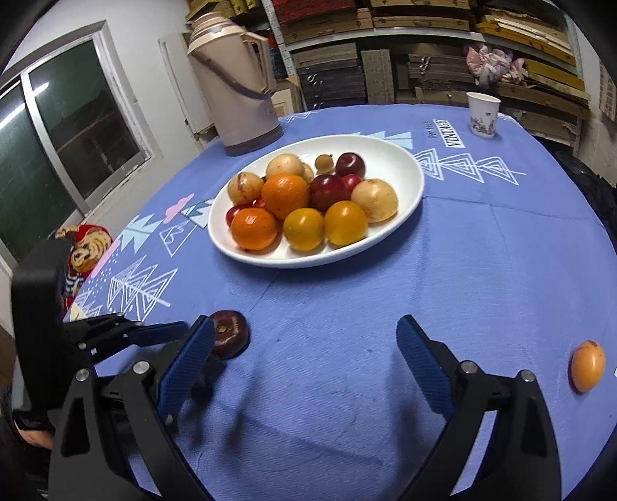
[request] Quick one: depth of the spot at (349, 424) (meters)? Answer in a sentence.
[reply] The spot at (349, 424) lies at roughly 0.119 meters from the camera.
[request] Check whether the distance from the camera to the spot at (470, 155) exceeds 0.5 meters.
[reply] No
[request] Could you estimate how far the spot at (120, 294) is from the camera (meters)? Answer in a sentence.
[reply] Measured from the camera, the spot at (120, 294) is 0.272 meters away.
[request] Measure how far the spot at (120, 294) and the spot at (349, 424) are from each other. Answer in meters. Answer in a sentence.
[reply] A string stretched from the spot at (120, 294) to the spot at (349, 424) would measure 0.344 meters.
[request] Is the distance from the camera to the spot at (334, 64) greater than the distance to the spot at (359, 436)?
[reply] Yes
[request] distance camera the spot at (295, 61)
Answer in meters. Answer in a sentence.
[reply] The spot at (295, 61) is at a depth of 1.082 meters.
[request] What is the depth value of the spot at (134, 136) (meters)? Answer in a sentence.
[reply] Measured from the camera, the spot at (134, 136) is 1.059 meters away.
